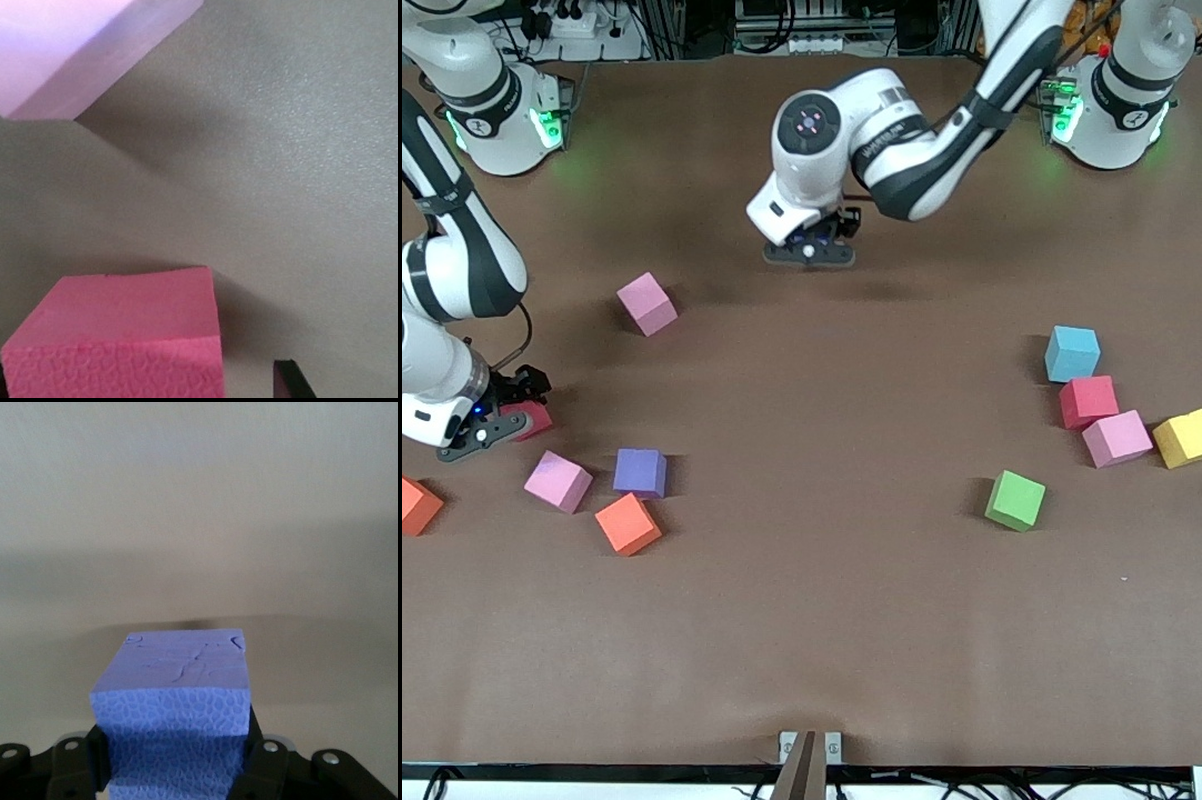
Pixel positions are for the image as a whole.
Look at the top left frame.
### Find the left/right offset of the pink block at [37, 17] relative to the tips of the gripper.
left: 0.02 m

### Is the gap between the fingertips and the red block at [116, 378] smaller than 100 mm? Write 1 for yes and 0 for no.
1

